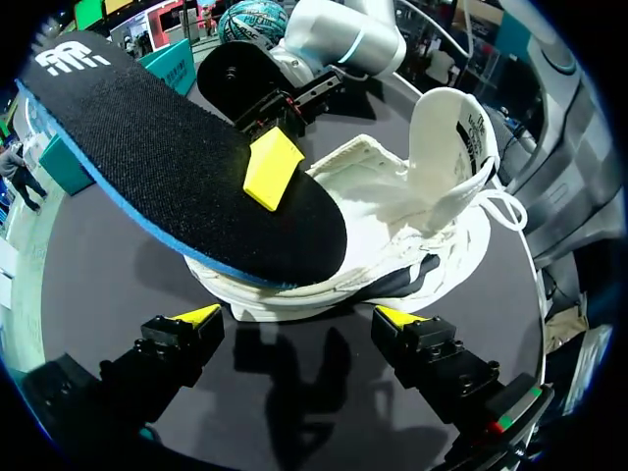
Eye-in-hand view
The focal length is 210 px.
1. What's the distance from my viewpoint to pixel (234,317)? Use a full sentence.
The depth of pixel (234,317) is 0.171 m.
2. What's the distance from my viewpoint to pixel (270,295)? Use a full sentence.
The depth of pixel (270,295) is 0.106 m.
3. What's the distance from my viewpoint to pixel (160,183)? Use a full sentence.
The depth of pixel (160,183) is 0.054 m.
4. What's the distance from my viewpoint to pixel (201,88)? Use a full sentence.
The depth of pixel (201,88) is 0.126 m.
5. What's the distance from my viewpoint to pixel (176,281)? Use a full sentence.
The depth of pixel (176,281) is 0.181 m.
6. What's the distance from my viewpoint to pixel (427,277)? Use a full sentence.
The depth of pixel (427,277) is 0.143 m.
